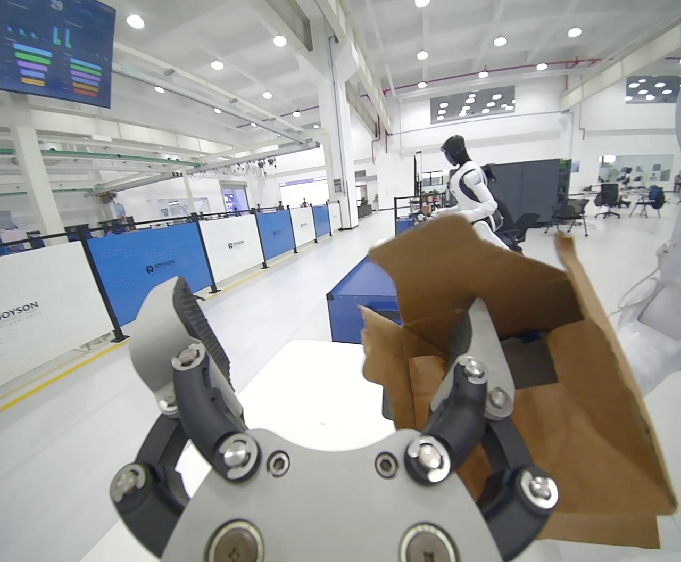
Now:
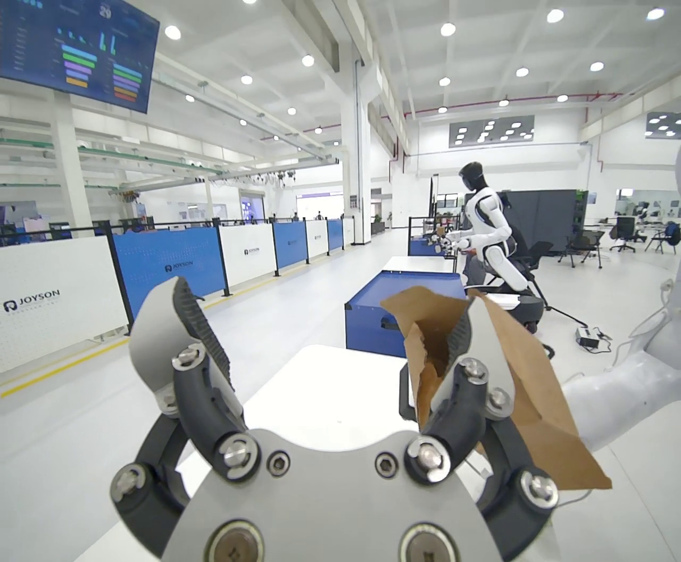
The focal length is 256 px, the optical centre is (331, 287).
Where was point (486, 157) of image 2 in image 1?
[468, 131]
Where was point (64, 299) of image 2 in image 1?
[43, 311]
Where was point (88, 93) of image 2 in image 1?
[46, 92]
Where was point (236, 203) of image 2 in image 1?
[218, 196]
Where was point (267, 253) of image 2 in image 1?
[252, 245]
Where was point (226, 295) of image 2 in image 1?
[214, 291]
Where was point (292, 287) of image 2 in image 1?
[280, 278]
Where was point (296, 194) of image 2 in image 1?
[279, 182]
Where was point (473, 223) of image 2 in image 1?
[458, 199]
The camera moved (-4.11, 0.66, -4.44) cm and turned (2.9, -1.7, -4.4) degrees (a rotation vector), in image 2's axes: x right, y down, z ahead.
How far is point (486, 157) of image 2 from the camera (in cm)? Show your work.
Same point in image 1: (468, 131)
Lens distortion: small
Without the rotation = (468, 131) rotated by (-2.9, 1.7, 4.4) degrees = (485, 157)
Parallax in x = 485 − 486 = -1 px, too small to triangulate
Estimated depth ≈ 719.0 cm
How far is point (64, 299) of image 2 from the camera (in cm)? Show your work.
Same point in image 1: (43, 311)
Lens distortion: too large to triangulate
Estimated depth ≈ 208.6 cm
